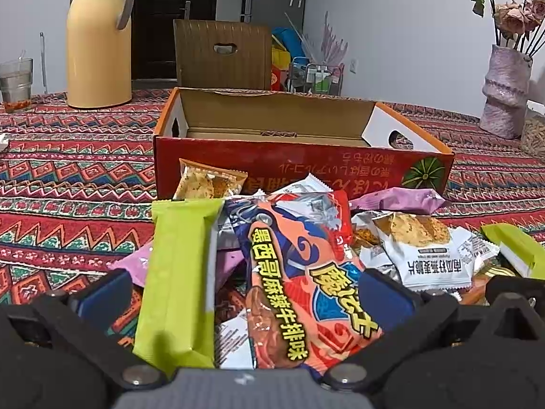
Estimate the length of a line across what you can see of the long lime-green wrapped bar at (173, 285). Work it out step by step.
True span ≈ 4.1 cm
Edge pixels: (145, 284), (214, 288)
Apparent span = √((214 - 145)² + (288 - 284)²) = 69 px
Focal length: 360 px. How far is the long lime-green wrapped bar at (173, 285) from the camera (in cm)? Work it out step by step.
Depth = focal length × true span / apparent span = 360 × 4.1 / 69 = 21.4 cm
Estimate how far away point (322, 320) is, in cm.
17.9
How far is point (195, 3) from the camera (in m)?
4.473
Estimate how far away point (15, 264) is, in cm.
23.9
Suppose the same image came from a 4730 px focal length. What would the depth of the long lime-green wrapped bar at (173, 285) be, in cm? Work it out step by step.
Depth = focal length × true span / apparent span = 4730 × 4.1 / 69 = 281.1 cm
